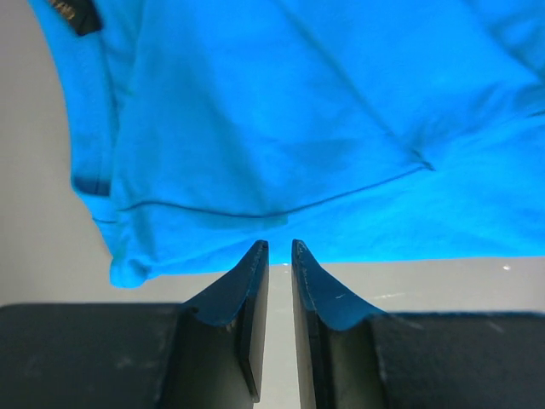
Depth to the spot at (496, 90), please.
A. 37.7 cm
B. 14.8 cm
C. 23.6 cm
B

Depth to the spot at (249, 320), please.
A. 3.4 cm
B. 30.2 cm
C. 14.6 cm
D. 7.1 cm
D

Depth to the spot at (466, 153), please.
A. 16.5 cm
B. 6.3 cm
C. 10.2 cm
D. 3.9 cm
A

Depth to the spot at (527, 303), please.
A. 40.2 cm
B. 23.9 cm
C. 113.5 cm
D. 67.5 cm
B

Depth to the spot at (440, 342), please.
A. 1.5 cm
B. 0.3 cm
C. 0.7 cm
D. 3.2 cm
D

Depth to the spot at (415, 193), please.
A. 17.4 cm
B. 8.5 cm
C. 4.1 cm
A

